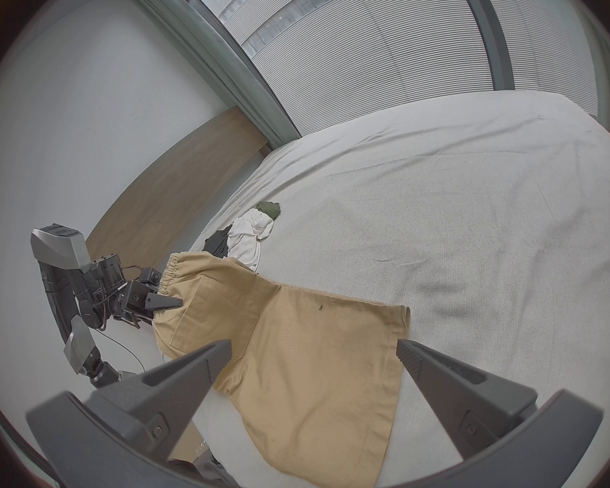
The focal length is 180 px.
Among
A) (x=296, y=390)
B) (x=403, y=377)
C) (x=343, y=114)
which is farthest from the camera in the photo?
(x=343, y=114)

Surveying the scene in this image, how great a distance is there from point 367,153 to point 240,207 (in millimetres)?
603

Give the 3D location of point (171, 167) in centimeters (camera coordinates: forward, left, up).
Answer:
(85.2, 76.4, 44.3)

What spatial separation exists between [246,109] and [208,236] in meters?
0.99

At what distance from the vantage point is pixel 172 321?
224 mm

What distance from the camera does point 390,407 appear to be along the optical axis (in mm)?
140

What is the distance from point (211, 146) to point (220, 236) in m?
0.76

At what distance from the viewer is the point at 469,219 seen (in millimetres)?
220

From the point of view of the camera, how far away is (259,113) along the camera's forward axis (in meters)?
1.12

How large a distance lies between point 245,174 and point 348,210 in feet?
3.61

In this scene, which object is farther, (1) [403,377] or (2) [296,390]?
(2) [296,390]

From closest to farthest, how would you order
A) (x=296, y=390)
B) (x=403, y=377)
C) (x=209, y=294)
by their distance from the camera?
(x=403, y=377)
(x=296, y=390)
(x=209, y=294)

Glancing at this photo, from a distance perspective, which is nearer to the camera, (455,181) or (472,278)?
(472,278)

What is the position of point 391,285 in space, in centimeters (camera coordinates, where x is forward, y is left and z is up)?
(23.8, -12.4, -5.9)

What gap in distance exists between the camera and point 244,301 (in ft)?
1.02

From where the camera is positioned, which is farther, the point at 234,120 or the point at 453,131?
the point at 234,120

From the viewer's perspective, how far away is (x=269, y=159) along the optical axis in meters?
1.16

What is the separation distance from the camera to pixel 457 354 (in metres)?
0.14

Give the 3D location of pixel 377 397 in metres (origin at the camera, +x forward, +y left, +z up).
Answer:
(0.156, -0.083, -0.175)

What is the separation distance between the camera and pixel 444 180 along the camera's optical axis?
0.961ft

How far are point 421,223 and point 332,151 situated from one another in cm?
53.7

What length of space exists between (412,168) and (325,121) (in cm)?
98.3

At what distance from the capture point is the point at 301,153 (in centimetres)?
90.0
